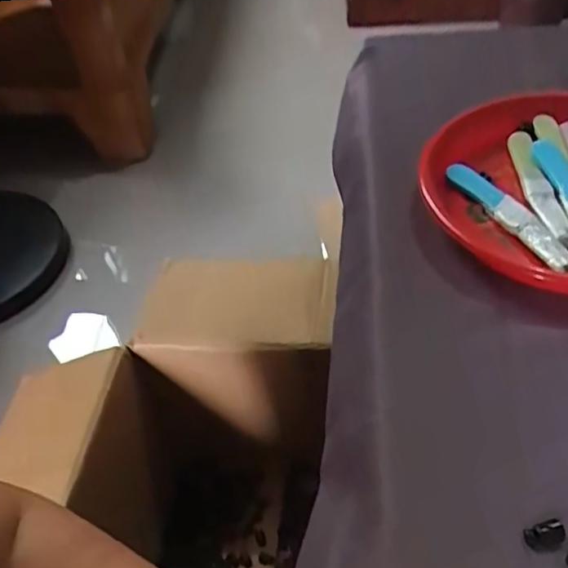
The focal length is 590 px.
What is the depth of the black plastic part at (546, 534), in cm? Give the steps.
Edge pixels: (522, 534), (565, 534)
Physical size ≈ 2.3 cm
Size in the image = 565 − 522 = 43 px
Depth = focal length × physical size ÷ size in the image = 590 × 2.3 ÷ 43 = 31.6 cm
